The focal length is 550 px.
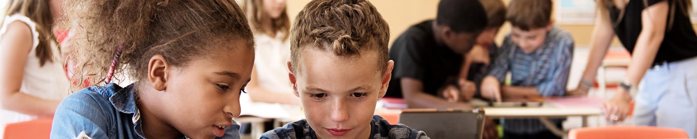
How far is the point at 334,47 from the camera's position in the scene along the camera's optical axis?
1.03 m

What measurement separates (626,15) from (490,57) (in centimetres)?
83

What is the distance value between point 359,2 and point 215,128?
1.23ft

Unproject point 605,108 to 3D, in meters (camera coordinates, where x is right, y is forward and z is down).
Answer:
(1.19, 2.56, 0.18)

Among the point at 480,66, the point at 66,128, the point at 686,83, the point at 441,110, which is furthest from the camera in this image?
the point at 480,66

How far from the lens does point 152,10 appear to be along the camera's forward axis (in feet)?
3.43

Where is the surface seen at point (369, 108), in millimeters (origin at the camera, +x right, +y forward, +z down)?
(43, 1104, 78)

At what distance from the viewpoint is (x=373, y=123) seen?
1.26 m

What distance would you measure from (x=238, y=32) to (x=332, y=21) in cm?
19

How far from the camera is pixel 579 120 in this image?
199 inches

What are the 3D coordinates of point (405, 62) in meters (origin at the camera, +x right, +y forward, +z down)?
(0.29, 2.78, -0.04)

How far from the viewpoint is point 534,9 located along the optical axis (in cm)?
316

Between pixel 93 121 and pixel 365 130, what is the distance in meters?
0.54

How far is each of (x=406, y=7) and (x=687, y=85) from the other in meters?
3.92

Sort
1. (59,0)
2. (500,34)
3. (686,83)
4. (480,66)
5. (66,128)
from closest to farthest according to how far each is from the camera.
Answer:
(66,128) → (59,0) → (686,83) → (480,66) → (500,34)

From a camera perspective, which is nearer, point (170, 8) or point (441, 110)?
point (170, 8)

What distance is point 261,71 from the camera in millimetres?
3279

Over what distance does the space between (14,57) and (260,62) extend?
1.42m

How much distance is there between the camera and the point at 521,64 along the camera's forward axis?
328cm

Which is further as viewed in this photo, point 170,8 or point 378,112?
point 378,112

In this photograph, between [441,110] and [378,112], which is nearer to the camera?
[441,110]

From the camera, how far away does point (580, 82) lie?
3.27 metres

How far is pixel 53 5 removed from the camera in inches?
86.2
